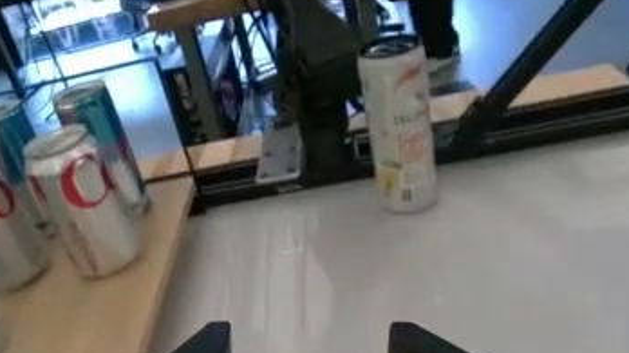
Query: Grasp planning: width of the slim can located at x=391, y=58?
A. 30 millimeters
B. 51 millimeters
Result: B
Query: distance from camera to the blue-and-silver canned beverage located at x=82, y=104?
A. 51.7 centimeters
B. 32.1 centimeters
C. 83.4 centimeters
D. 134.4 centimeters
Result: A
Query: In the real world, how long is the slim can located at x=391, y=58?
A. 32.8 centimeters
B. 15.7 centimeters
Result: B
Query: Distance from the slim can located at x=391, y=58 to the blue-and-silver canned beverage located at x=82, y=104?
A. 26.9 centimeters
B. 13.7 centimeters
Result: A
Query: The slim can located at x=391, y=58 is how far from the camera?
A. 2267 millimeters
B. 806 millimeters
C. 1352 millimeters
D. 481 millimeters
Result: D
